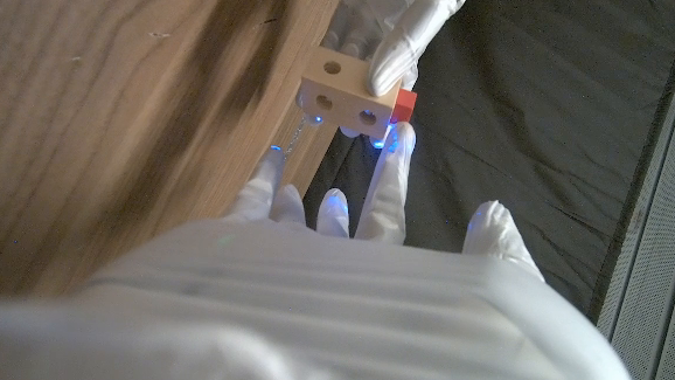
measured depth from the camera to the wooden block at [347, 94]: 17.1 centimeters
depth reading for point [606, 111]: 69.8 centimeters
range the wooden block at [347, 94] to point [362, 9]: 9.3 centimeters
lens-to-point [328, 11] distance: 35.0 centimeters
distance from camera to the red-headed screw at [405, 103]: 17.7 centimeters
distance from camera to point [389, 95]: 17.0 centimeters
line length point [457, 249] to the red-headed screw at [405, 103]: 58.2 centimeters
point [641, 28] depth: 72.1 centimeters
